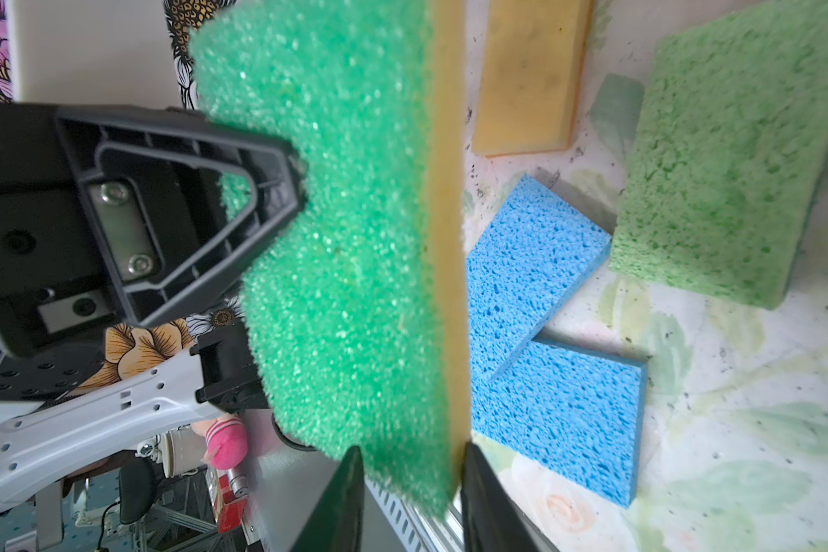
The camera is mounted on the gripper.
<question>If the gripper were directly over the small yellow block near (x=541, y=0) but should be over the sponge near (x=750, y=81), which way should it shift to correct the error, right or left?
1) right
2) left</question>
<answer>1)</answer>
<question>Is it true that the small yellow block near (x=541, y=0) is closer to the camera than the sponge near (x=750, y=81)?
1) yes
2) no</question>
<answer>2)</answer>
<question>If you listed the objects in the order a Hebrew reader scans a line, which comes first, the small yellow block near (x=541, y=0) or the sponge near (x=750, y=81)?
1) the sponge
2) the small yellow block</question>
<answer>1)</answer>
